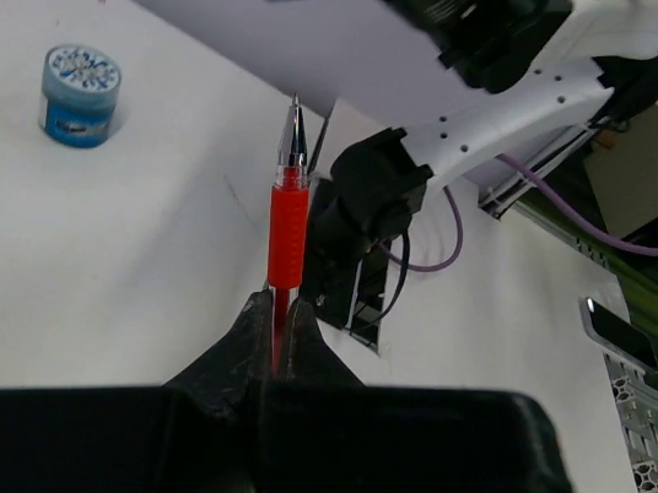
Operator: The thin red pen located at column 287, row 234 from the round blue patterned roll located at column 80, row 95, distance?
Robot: roughly 0.362 m
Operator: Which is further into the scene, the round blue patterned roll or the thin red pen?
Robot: The farther one is the round blue patterned roll.
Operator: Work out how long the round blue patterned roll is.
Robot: Around 0.092 m long.
